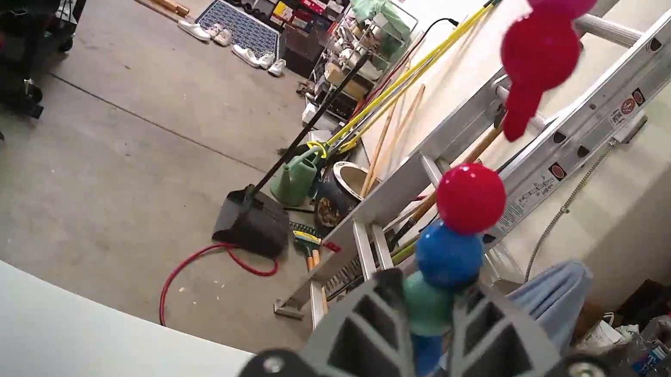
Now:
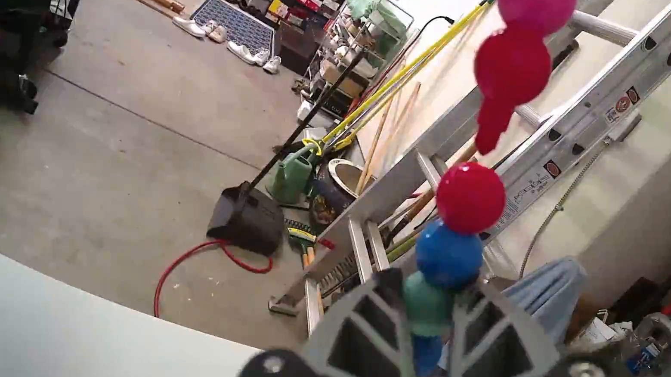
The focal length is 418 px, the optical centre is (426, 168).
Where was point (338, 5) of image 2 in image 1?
[342, 8]
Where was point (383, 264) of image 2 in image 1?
[387, 265]
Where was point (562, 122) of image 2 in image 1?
[567, 125]
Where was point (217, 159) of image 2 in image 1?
[222, 162]
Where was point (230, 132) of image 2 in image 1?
[235, 135]
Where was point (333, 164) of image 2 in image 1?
[338, 166]
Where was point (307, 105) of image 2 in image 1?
[312, 108]
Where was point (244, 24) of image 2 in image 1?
[249, 28]
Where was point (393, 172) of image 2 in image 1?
[398, 174]
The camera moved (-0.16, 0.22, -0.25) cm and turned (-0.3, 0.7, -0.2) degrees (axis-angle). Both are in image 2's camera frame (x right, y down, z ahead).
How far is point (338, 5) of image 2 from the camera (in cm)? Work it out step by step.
Same point in image 1: (342, 8)
Lens distortion: small
Without the rotation = (342, 8) rotated by (0.3, -0.7, 0.2) degrees = (337, 5)
Shift in x = 337 - 338 = -1 px, too small to triangulate
Depth ≈ 500.1 cm
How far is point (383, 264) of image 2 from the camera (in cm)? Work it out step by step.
Same point in image 1: (387, 265)
Lens distortion: small
Without the rotation = (387, 265) rotated by (0.3, -0.7, 0.2) degrees = (382, 263)
Shift in x = 382 - 383 = -1 px, too small to triangulate
Depth ≈ 123.4 cm
